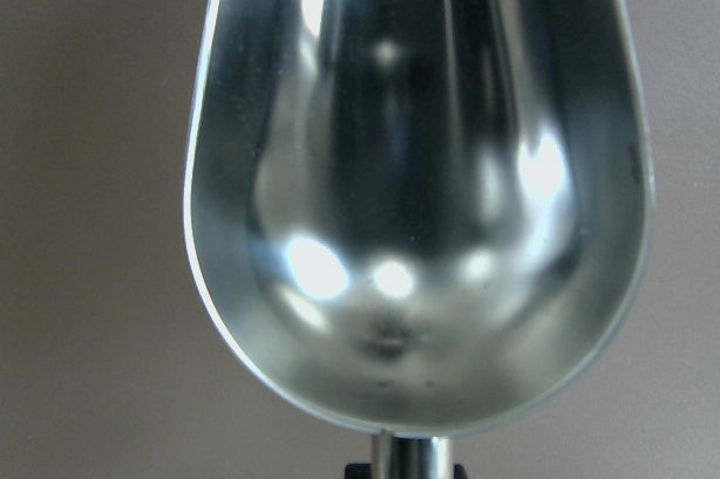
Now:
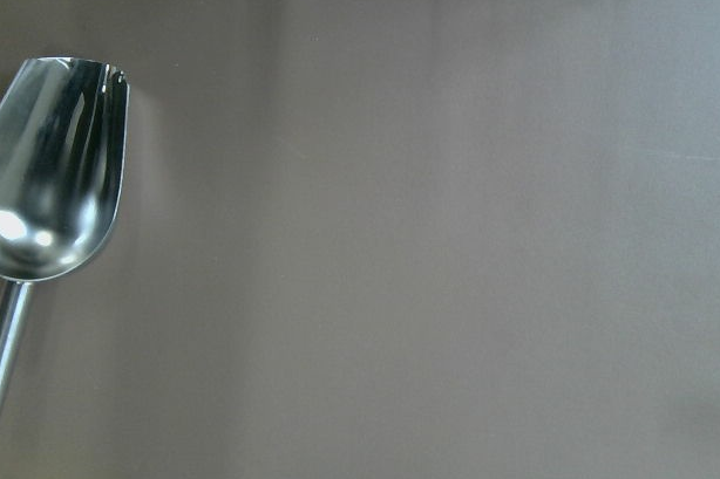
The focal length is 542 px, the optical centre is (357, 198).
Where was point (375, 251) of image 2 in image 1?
out of view
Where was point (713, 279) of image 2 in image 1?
out of view
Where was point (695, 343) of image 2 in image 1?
out of view
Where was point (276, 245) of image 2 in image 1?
out of view
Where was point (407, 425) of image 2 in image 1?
out of view
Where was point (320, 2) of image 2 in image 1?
out of view
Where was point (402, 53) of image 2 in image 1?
out of view
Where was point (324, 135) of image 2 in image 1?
out of view
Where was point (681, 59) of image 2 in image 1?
out of view
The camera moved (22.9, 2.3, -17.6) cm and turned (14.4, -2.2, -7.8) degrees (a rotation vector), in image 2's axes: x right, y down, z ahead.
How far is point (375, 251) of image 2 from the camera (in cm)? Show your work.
In image 1: out of view, so can't triangulate
Depth ≈ 37.7 cm
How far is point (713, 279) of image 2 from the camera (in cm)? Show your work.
In image 1: out of view, so can't triangulate
Depth ≈ 38.3 cm
